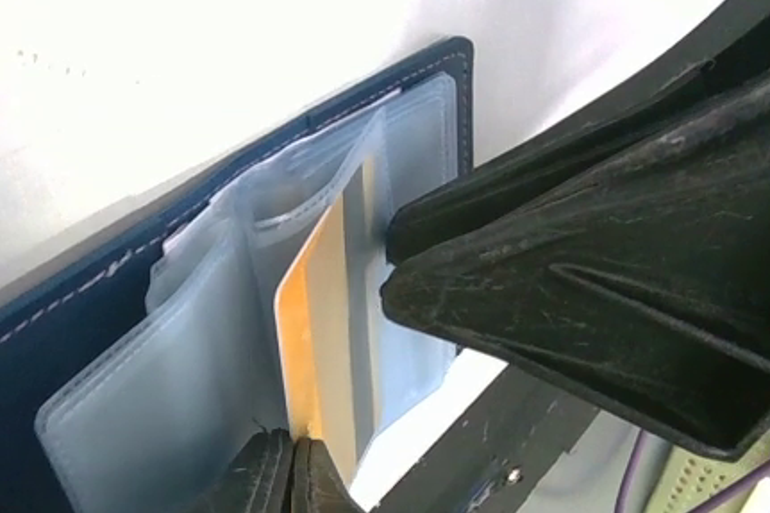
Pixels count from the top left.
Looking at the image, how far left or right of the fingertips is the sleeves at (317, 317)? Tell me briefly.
Should be 0.5 cm right.
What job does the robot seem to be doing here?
It seems to be sliding a card into or out of a clear sleeve in a wallet.
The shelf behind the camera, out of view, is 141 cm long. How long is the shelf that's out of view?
141 cm
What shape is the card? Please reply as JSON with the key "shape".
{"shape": "rectangle"}
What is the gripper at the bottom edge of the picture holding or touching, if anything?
A card with an orange edge
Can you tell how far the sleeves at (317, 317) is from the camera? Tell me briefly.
Close to 15.3 cm.
